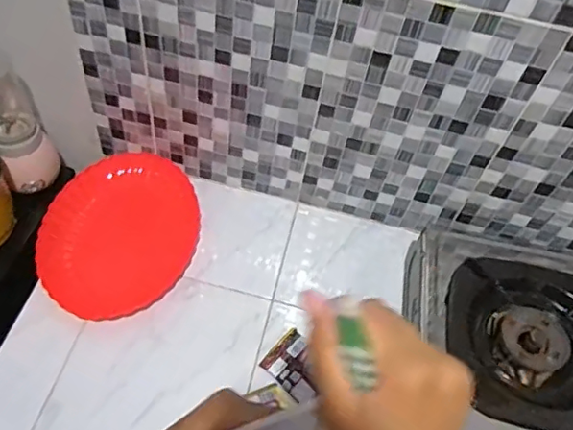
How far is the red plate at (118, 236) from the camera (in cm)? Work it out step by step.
Endpoints: (117, 154), (117, 319)
Actual size ≈ 25.5 cm
Size in the image = 319 − 154 = 165 px
Focal length ≈ 540 px
Distance = focal length × actual size ÷ size in the image = 540 × 25.5 ÷ 165 = 83.5 cm
